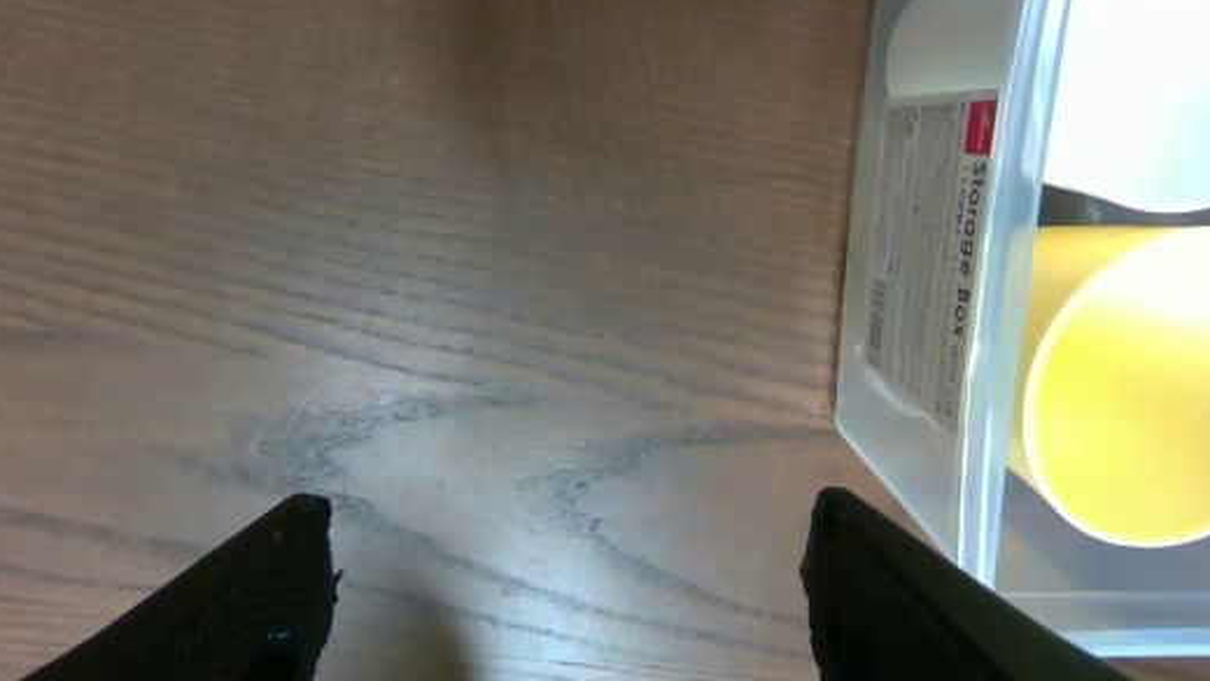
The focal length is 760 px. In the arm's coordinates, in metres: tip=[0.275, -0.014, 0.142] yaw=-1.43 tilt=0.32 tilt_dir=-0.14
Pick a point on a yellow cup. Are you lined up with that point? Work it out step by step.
Yellow cup: pixel (1150, 446)
Going straight down, the gripper lands at: (507, 294)
Error right in the picture ≈ 0.167 m
Error up in the picture ≈ -0.028 m
Picture right, in the arm's axes = (cos(yaw), sin(yaw)) = (cos(-1.43), sin(-1.43)) = (0.140, -0.990)
Picture up, in the arm's axes = (-sin(yaw), cos(yaw)) = (0.990, 0.140)
Move = error right × picture right + error up × picture up = 0.167 × (0.140, -0.990) + (-0.028) × (0.990, 0.140) = (-0.004, -0.169) m
New position = tip + move = (0.275, -0.014) + (-0.004, -0.169) = (0.271, -0.183) m
Distance to move = √((-0.004)² + (-0.169)²) = 0.169 m
Lined up (within 0.02 m)? 0.169 ≥ 0.02, so no
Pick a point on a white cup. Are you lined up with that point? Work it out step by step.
White cup: pixel (1171, 124)
Going straight down, the gripper lands at: (507, 294)
Error right in the picture ≈ 0.149 m
Error up in the picture ≈ 0.056 m
Picture right, in the arm's axes = (cos(yaw), sin(yaw)) = (cos(-1.43), sin(-1.43)) = (0.140, -0.990)
Picture up, in the arm's axes = (-sin(yaw), cos(yaw)) = (0.990, 0.140)
Move = error right × picture right + error up × picture up = 0.149 × (0.140, -0.990) + 0.056 × (0.990, 0.140) = (0.076, -0.140) m
New position = tip + move = (0.275, -0.014) + (0.076, -0.140) = (0.351, -0.154) m
Distance to move = √(0.076² + (-0.140)²) = 0.159 m
Lined up (within 0.02 m)? 0.159 ≥ 0.02, so no
